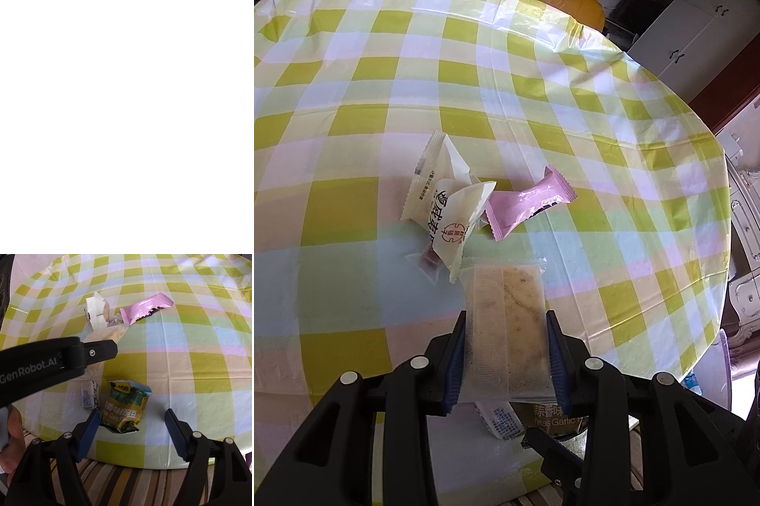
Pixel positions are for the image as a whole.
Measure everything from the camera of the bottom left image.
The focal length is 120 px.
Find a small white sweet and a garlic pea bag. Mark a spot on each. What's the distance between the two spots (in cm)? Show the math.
Small white sweet: pixel (90, 398), depth ≈ 12.1 cm
Garlic pea bag: pixel (126, 407), depth ≈ 10.4 cm
Difference in the image plane ≈ 4.0 cm
Depth difference = 12.1 - 10.4 = 1.7 cm
Straight-line distance = √(difference in the image plane² + depth difference²) = √(4.0² + 1.7²) = 4.3 cm
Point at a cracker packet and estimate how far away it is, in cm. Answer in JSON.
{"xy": [110, 335], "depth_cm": 11.8}
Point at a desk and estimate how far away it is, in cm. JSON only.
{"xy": [210, 374], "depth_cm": 12.6}
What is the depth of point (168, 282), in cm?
21.3
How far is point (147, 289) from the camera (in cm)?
21.1
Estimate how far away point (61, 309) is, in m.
0.253
